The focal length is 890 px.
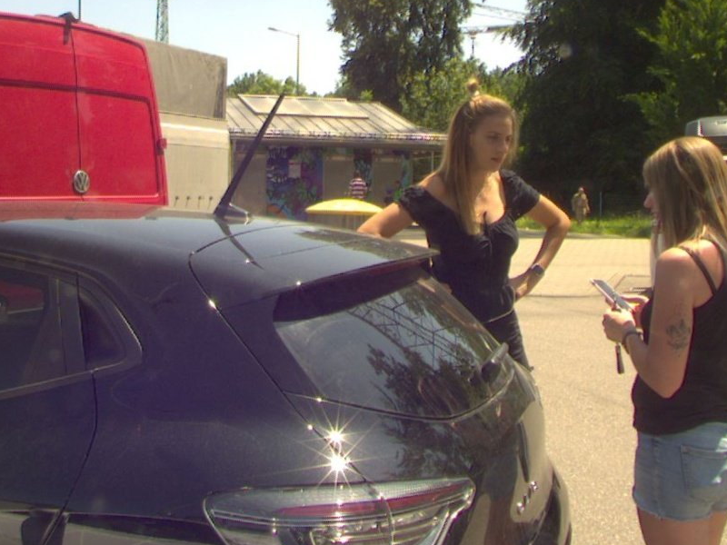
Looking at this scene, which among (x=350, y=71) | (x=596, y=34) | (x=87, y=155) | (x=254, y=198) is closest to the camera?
(x=87, y=155)

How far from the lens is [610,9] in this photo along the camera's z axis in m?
54.3

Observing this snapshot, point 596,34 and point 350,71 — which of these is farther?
point 350,71

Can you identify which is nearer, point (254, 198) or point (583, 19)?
point (254, 198)

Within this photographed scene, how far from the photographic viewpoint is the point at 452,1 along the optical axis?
208 ft

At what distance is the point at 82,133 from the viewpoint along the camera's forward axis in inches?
209

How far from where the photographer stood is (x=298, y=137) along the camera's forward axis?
27.4 metres

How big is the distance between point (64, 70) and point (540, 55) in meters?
53.6

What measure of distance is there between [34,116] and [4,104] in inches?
8.3

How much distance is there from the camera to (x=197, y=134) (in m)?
8.90

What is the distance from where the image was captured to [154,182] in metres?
5.96

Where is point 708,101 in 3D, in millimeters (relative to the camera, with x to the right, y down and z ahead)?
(11839, -5806, 32837)

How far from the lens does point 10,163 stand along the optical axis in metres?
4.83

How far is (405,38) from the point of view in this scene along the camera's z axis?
63273 millimetres

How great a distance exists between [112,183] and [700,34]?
31.1 m

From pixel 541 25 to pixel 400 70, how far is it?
13.3 metres

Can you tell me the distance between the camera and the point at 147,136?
590 centimetres

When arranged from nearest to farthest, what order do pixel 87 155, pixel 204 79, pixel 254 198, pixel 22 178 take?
pixel 22 178
pixel 87 155
pixel 204 79
pixel 254 198

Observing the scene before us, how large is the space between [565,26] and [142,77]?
154 ft

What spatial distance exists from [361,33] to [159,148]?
5858 cm

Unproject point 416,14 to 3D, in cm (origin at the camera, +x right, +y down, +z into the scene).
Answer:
(371, -1760, 6316)

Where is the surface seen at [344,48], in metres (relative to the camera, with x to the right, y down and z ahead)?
(-1.48, -16.51, 67.88)

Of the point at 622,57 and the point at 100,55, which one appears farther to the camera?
the point at 622,57
